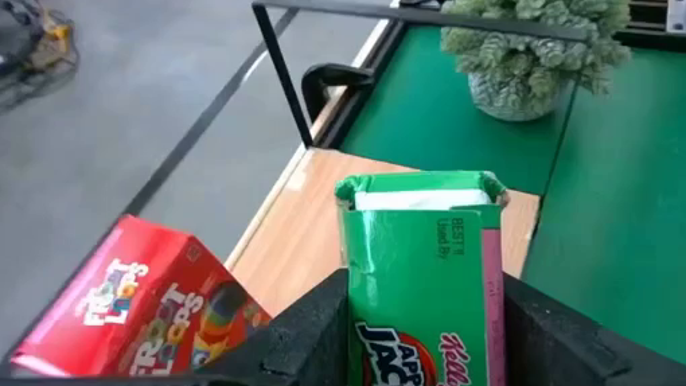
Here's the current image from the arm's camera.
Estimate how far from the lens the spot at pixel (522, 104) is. Maybe 363 mm.
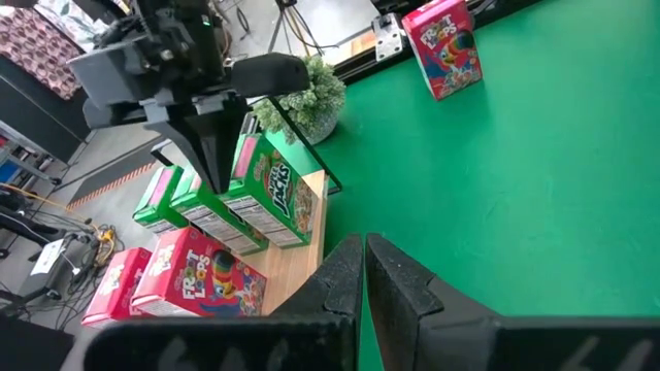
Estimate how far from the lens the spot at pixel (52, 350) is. Maybe 1919 mm.
